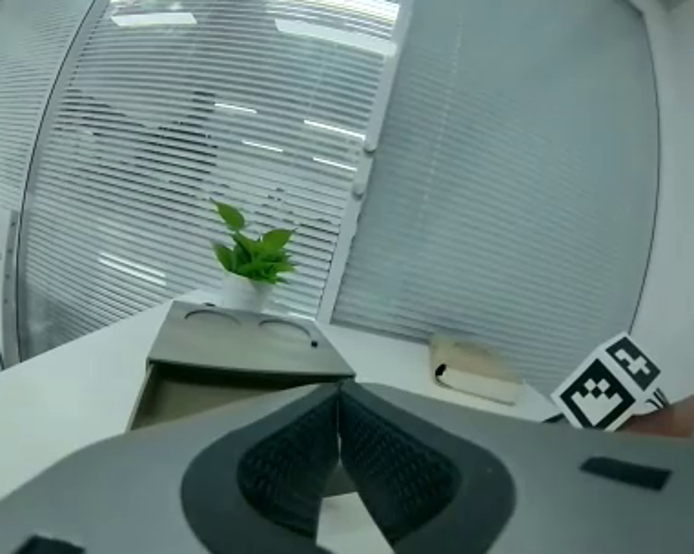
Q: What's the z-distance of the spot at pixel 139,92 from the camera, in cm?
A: The spot at pixel 139,92 sits about 55.8cm away.
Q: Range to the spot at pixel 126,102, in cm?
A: The depth is 56.0cm.
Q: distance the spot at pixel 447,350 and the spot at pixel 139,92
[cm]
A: About 103.5cm.
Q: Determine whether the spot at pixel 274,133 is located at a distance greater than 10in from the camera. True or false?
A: true
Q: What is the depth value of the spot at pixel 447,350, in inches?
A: About 21.5in from the camera.
